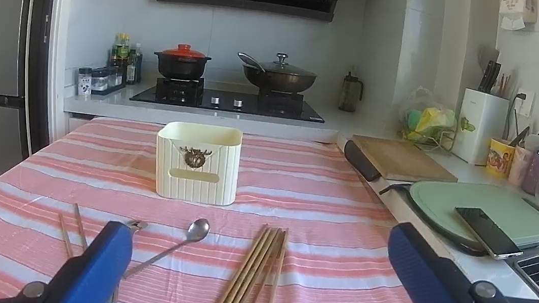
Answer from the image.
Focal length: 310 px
**Question:** The red-lidded pot at <182, 62> width?
**Answer:** ~204 millimetres

**Question:** Figure out whether the wooden board at <401, 163> or the red-lidded pot at <182, 62> is nearer the camera.
**Answer:** the wooden board

**Question:** What depth does the camera see the green board at <450, 197> at?
**Answer:** ~566 millimetres

**Question:** In this picture, how far from the camera is the lidded wok at <278, 77>?
**Answer:** ~1204 millimetres

